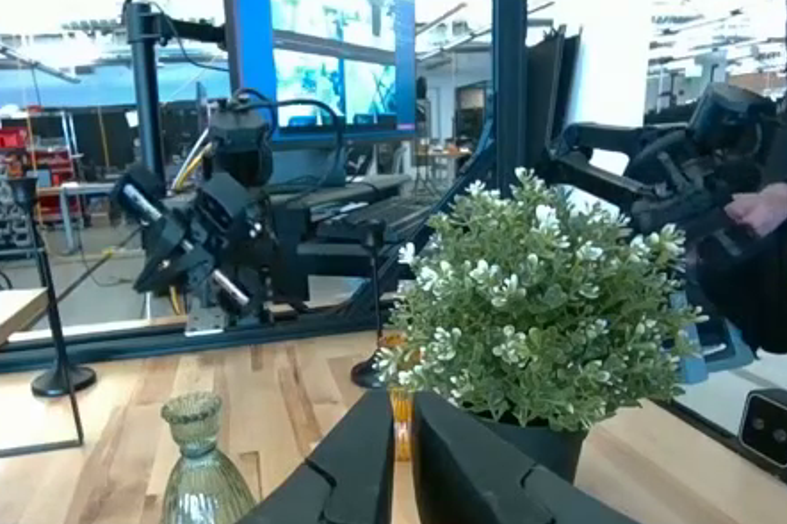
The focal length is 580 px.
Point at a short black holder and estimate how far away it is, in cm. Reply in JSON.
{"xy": [48, 389], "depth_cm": 65.0}
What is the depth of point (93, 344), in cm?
76.2
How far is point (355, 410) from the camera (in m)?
0.097
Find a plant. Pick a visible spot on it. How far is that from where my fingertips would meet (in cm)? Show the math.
Where the fingertips would meet: pixel (402, 414), depth ~ 11.0 cm
Plant: pixel (543, 318), depth ~ 31.4 cm
Forward = object depth - fingertip depth = 31.4 - 11.0 = 20.4 cm
Right of the fingertips ~ 9.6 cm
Down from the fingertips ~ -1.7 cm
Straight-line distance = sqrt(forward**2 + right**2 + down**2) = sqrt(20.4**2 + 9.6**2 + (-1.7)**2) = 22.6 cm
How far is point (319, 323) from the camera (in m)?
0.816
